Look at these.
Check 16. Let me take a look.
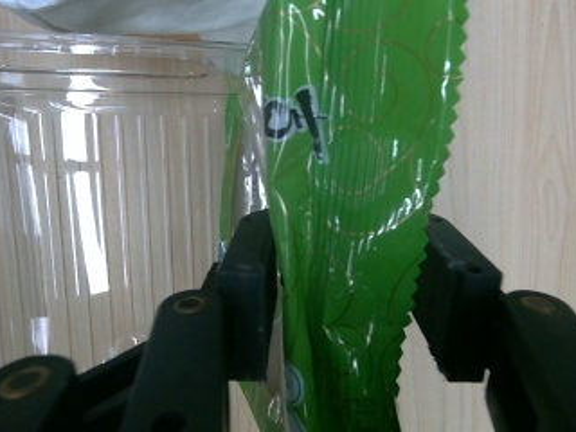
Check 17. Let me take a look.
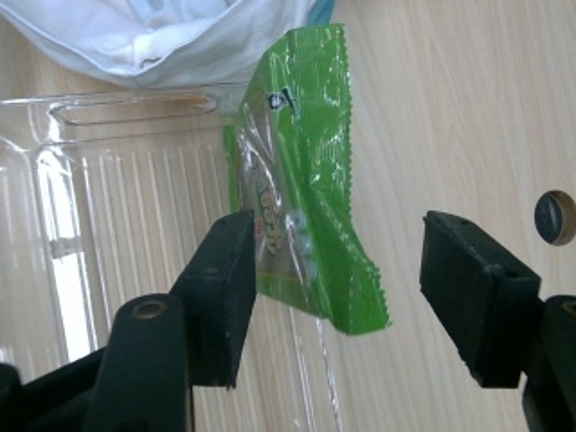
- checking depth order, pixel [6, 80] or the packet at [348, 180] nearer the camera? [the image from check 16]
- Looks like the packet at [348, 180].
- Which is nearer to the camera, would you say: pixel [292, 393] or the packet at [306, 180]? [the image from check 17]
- Pretty sure it's the packet at [306, 180].
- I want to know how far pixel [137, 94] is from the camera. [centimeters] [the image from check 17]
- 26.8 centimetres.
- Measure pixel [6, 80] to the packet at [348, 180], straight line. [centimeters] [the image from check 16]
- It comes to 19.5 centimetres.
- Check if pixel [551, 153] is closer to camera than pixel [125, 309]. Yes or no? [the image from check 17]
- no
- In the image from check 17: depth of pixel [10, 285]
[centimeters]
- It's about 25.0 centimetres away.
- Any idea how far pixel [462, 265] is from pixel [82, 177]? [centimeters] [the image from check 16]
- I get 17.9 centimetres.
